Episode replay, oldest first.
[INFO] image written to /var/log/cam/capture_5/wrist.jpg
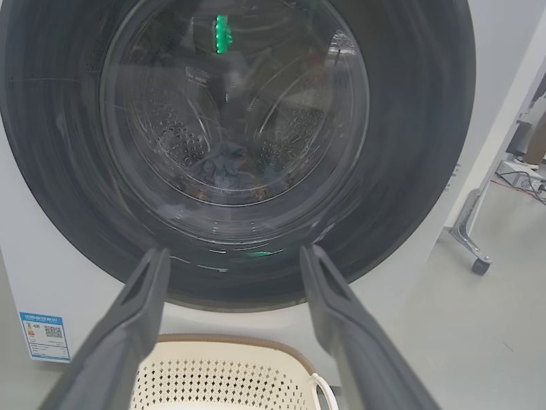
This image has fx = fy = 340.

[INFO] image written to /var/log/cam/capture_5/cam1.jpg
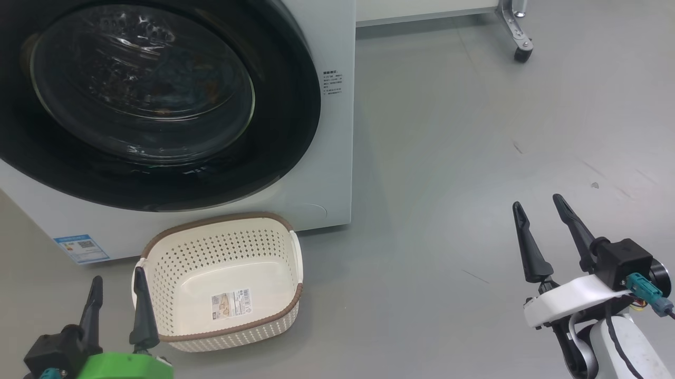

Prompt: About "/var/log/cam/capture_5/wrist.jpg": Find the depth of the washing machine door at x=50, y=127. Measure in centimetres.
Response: 28 cm

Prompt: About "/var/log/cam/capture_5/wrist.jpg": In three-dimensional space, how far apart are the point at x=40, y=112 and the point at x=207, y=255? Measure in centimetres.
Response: 21 cm

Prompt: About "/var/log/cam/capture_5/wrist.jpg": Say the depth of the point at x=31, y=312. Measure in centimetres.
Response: 41 cm

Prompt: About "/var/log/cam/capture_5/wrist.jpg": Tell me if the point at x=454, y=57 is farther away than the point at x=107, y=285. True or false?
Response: false

